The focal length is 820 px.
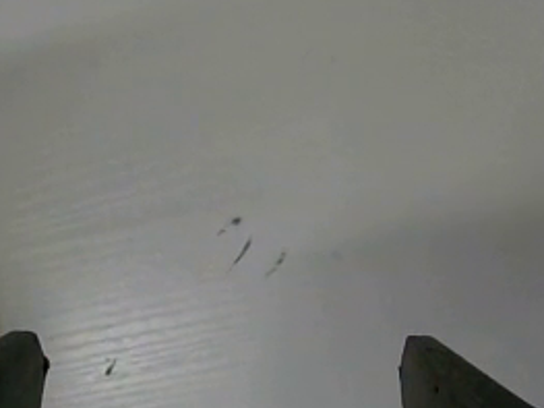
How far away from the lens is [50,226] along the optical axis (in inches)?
12.40

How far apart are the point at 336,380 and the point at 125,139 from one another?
0.122 m

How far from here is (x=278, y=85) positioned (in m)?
0.312

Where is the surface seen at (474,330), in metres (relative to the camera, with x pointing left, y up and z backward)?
(-0.074, -0.047, -0.298)

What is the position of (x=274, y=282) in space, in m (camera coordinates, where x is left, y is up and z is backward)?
(-0.001, -0.030, -0.306)

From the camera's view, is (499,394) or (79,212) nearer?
(499,394)

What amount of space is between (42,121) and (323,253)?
0.122m

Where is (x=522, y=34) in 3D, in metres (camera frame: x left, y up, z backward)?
(-0.092, 0.062, -0.305)

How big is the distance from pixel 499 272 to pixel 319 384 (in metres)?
0.078

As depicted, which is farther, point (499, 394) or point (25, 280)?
point (25, 280)

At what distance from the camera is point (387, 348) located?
300 millimetres

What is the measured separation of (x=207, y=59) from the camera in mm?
315

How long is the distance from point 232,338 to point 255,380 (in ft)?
0.058

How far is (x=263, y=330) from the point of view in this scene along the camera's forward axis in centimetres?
30.4

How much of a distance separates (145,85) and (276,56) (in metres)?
0.051

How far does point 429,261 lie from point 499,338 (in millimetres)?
38

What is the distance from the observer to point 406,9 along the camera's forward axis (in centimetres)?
31.0

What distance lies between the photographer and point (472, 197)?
30.2 cm

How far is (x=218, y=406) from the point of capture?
0.303 metres

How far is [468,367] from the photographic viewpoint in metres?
0.124
